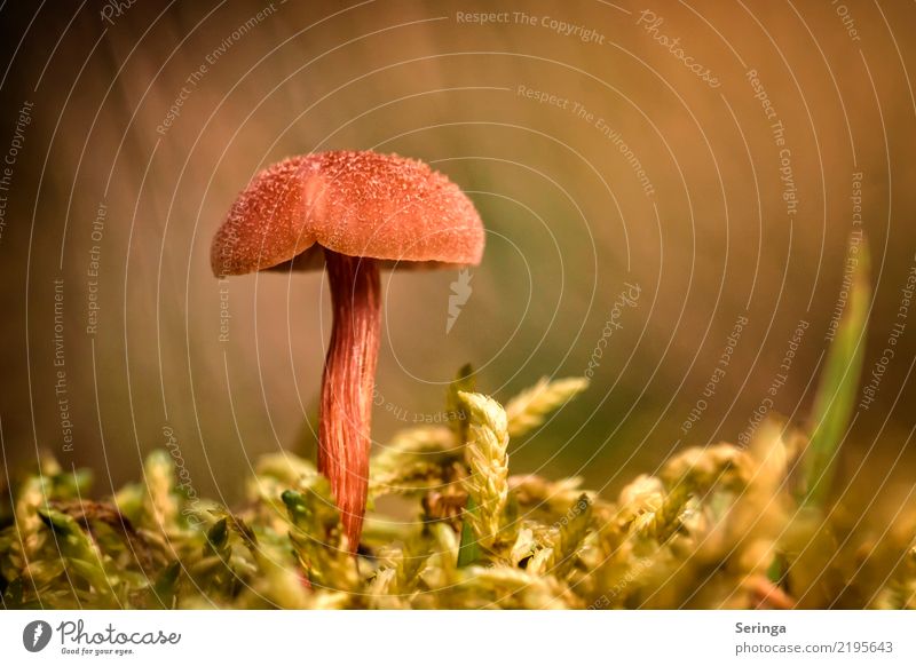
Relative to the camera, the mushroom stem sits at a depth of 10.9 centimeters.
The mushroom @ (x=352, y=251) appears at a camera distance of 9.6 centimeters.
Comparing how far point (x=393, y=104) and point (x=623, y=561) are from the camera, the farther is point (x=393, y=104).
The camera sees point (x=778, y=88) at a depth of 12.5 centimeters.
